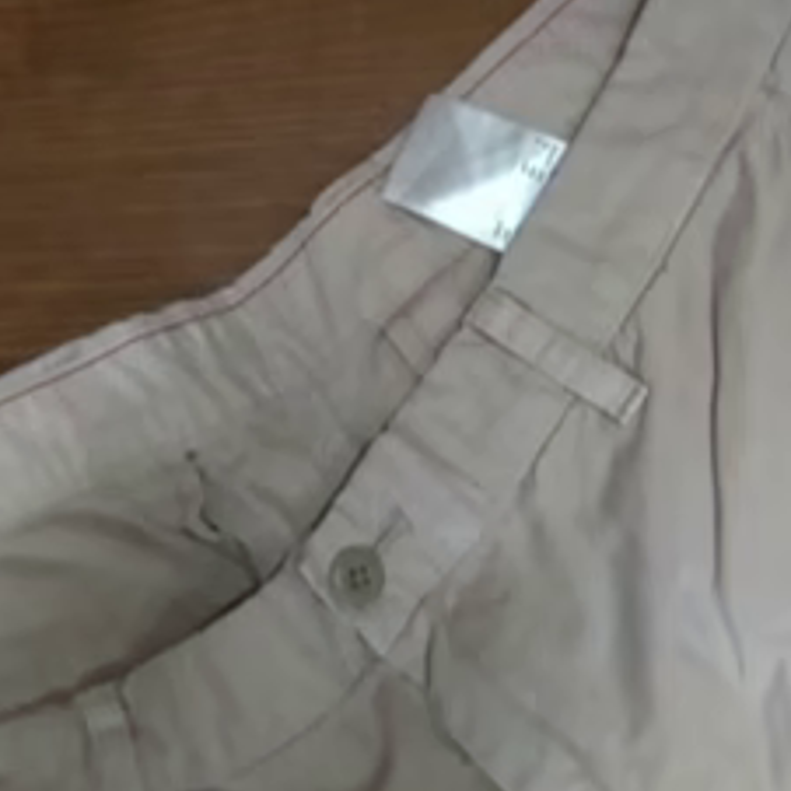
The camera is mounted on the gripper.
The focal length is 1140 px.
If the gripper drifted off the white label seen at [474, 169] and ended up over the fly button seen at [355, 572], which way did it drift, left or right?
Left.
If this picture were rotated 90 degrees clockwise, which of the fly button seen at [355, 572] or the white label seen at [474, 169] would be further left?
The fly button.
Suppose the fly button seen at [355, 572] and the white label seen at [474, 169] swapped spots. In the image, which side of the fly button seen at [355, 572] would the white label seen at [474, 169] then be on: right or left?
Left.
